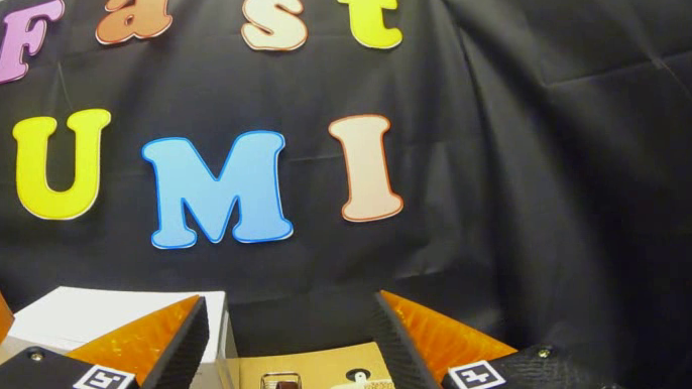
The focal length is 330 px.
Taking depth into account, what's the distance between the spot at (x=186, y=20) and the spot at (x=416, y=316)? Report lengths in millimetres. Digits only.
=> 918
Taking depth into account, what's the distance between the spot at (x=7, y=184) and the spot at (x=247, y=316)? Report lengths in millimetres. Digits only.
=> 771
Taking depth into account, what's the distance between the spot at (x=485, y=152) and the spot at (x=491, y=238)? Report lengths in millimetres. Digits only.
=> 275
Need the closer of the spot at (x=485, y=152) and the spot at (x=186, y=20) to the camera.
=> spot at (x=186, y=20)
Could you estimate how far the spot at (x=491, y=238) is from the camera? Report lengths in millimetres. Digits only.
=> 869
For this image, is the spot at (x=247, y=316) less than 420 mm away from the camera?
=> no
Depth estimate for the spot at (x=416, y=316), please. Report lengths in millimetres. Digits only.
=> 131
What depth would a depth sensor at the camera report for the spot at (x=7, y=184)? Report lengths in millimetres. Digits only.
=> 493
